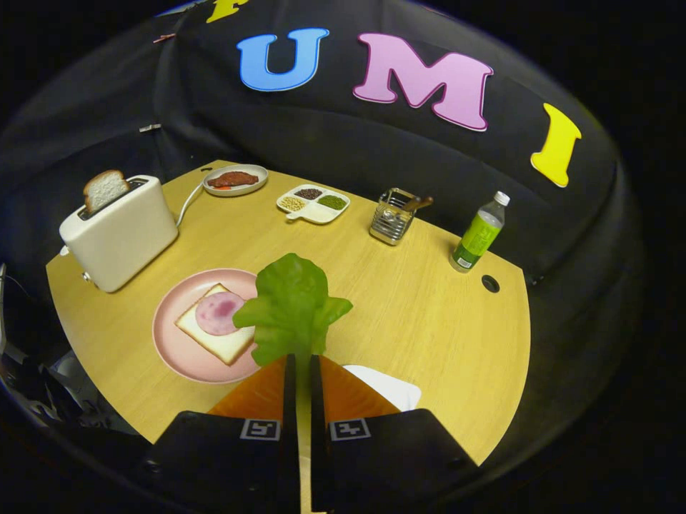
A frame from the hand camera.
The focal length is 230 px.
Which of the wooden table at pixel (414, 315) or the pink plate at pixel (173, 350) is the shorter distance from the camera?
the pink plate
For this image, determine the depth of the white tray at pixel (391, 385). (in mm)
roughly 272 mm
how far away is the white toaster at pixel (120, 231) from the camera in this shot
(in mm)
roughly 262 mm
